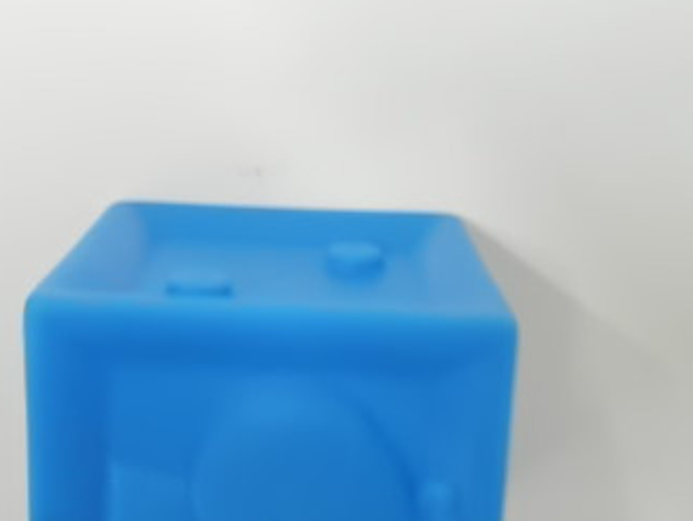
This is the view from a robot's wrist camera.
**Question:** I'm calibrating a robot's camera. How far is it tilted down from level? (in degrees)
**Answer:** 76

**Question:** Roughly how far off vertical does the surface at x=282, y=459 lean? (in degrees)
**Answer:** 85

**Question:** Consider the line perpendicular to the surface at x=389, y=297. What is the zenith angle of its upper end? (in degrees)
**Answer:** 90

